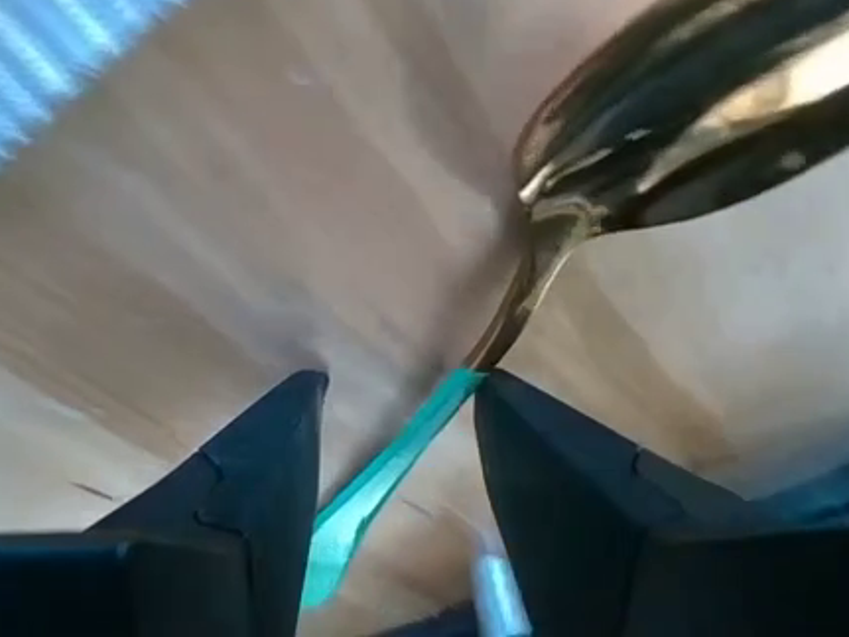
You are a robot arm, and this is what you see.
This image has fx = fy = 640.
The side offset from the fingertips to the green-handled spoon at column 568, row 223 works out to 0.7 inches right.
